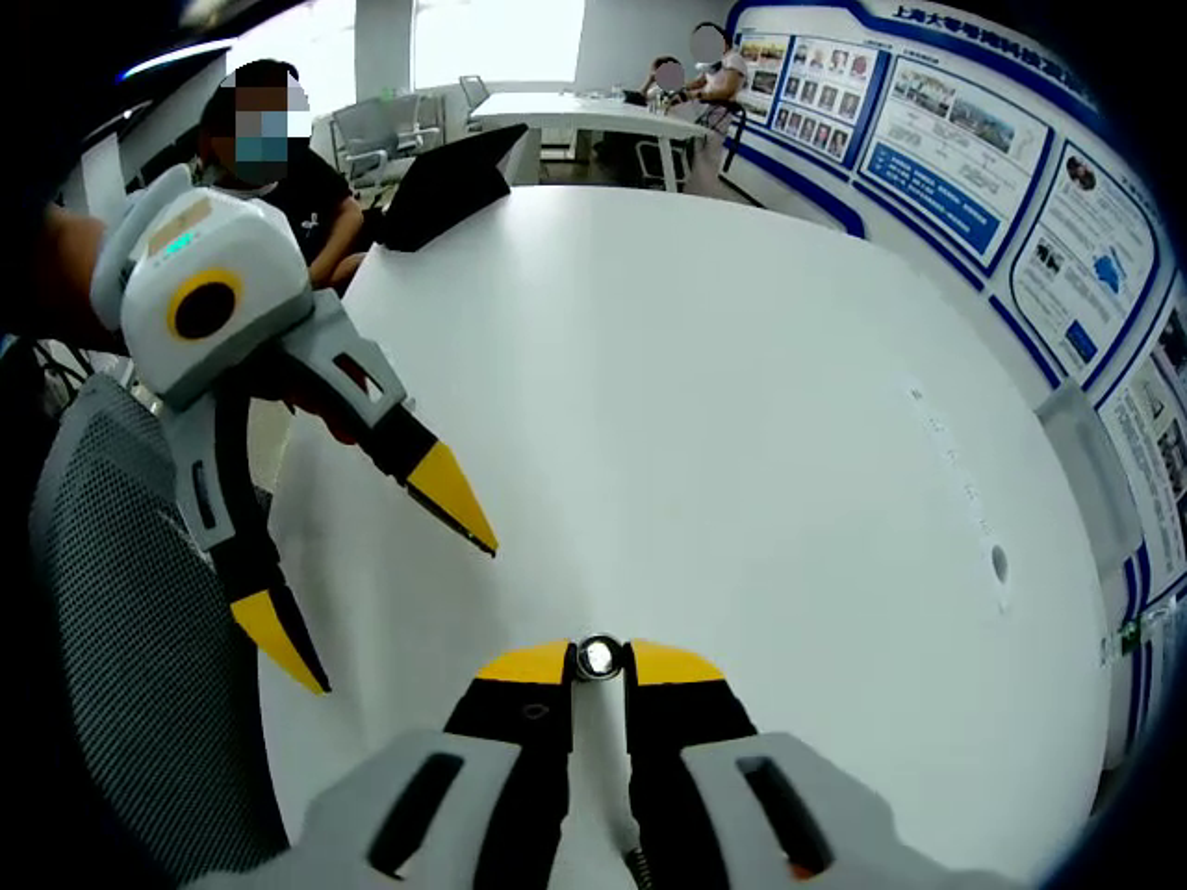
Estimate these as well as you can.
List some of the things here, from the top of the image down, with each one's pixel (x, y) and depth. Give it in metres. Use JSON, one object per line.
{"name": "black laptop", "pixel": [446, 186], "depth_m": 0.364}
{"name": "white table", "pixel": [766, 447], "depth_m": 0.257}

